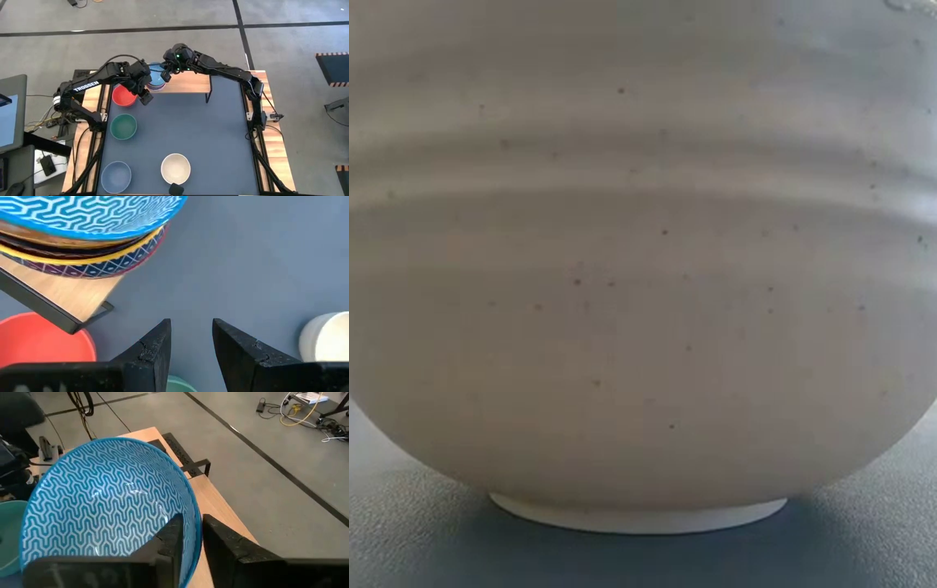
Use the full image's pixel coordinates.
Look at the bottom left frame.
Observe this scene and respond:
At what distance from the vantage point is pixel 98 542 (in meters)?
0.14

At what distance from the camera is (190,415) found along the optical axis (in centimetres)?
222.9

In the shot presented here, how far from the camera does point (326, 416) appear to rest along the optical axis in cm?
212.0

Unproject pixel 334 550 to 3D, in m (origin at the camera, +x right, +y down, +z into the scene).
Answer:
(1.070, 0.404, 1.173)

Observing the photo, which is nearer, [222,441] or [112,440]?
[112,440]

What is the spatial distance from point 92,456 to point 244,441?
79.45 inches

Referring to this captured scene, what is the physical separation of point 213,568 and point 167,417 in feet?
7.64

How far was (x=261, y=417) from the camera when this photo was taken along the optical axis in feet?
7.36

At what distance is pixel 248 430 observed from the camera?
2.04 meters

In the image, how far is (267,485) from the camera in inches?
59.82

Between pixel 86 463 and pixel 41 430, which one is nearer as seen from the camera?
pixel 86 463

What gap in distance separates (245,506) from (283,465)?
2.244 ft

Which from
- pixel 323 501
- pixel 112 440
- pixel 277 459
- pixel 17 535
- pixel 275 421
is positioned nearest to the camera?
pixel 112 440

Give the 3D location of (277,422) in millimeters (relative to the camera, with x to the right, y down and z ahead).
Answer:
(1269, -863, 2182)

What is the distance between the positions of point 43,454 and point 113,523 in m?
0.49

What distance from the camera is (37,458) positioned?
1.603 ft

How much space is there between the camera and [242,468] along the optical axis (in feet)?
5.42
